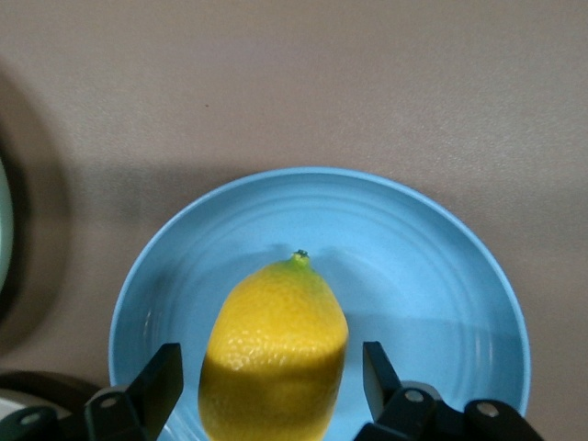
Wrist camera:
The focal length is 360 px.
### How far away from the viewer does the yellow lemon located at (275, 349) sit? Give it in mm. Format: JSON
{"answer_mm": 129}

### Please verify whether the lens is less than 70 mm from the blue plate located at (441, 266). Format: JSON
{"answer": false}

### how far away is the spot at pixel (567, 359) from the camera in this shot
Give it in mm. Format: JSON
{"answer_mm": 181}

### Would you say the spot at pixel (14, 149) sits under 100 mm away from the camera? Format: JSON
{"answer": false}

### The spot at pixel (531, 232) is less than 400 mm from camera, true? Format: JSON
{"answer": true}

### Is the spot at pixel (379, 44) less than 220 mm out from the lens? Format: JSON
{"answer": true}

